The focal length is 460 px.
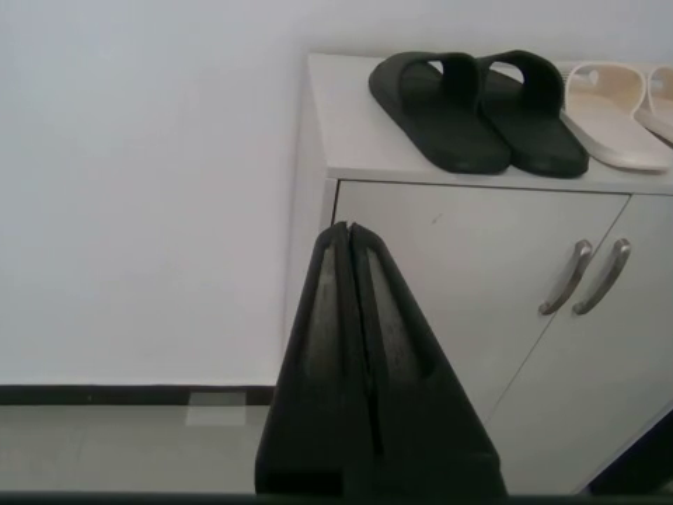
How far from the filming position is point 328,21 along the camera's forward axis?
50.8cm

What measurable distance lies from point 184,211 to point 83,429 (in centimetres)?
51.7

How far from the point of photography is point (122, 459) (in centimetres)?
80.3

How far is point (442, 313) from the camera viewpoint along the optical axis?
1.376ft

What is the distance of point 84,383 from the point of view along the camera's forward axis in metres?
0.825

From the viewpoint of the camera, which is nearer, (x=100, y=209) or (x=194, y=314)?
(x=100, y=209)

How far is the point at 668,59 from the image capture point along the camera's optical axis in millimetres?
599

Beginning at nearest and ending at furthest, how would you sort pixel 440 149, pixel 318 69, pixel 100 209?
1. pixel 440 149
2. pixel 318 69
3. pixel 100 209

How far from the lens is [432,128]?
0.344 metres

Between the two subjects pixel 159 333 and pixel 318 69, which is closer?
pixel 318 69

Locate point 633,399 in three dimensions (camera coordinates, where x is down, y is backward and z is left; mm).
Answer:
(178, -567, -359)

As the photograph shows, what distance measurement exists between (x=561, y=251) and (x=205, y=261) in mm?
483

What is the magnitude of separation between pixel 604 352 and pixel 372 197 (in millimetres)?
346

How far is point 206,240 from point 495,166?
44.8 centimetres

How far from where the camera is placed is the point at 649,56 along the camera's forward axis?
23.37 inches

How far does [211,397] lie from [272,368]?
0.149m

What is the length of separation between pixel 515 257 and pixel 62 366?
789 mm

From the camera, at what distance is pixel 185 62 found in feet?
1.670

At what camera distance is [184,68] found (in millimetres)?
513

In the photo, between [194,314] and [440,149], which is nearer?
[440,149]

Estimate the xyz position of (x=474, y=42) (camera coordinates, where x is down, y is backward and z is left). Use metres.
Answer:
(-0.247, -0.547, -0.162)

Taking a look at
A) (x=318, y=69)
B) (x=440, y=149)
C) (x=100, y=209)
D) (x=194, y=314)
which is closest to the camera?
(x=440, y=149)

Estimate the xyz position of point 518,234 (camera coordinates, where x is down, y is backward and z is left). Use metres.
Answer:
(-0.014, -0.370, -0.143)
